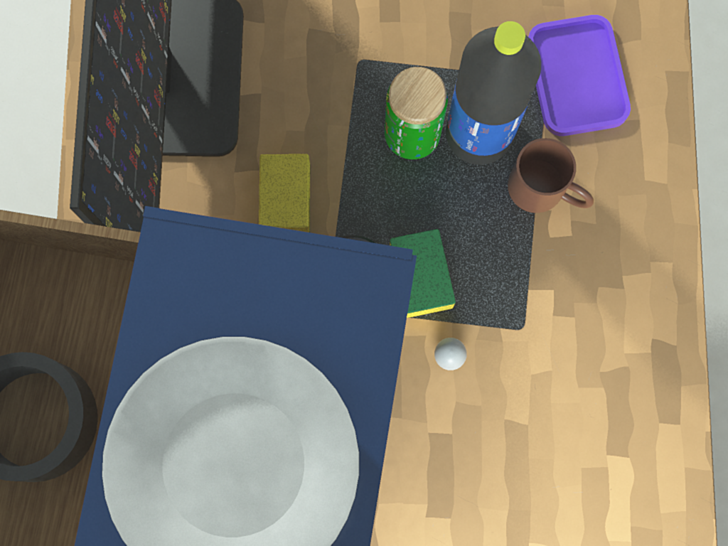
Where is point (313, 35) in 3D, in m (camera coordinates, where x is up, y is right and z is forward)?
(0.314, -0.066, 1.485)

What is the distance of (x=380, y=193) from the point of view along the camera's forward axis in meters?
1.441

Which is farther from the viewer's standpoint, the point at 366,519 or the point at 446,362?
the point at 446,362

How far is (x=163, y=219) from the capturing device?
818mm

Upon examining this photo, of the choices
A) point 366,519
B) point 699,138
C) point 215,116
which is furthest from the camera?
point 699,138

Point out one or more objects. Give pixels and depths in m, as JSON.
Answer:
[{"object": "monitor", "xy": [136, 98], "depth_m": 1.206}, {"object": "sponge", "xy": [284, 191], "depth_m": 1.401}]

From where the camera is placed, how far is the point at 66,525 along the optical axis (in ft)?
2.912

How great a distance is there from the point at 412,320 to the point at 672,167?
0.391 metres

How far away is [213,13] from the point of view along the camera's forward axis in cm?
148.0

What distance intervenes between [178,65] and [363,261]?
744mm

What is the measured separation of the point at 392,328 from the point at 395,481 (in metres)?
0.607

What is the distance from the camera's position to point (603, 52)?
4.848ft

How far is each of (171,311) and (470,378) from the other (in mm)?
658

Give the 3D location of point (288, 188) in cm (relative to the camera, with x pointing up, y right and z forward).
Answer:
(10.6, -9.4, 140.2)

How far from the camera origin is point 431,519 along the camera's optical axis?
1.361 meters

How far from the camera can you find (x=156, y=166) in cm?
132.7

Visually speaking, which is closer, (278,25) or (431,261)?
(431,261)

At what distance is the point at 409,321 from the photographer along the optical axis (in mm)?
1409
